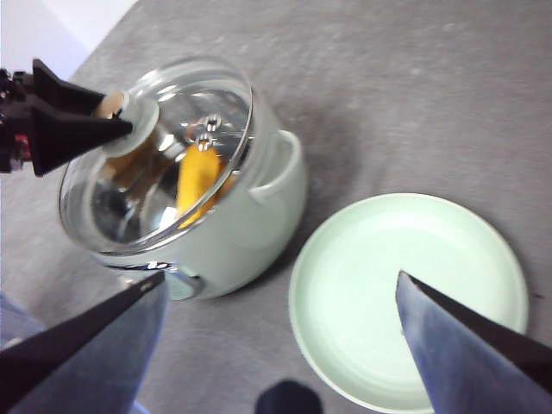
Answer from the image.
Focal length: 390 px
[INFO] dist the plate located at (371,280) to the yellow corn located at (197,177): 222 millimeters.
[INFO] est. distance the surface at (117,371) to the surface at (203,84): 402 millimeters.
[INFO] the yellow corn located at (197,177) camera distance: 444 millimeters.
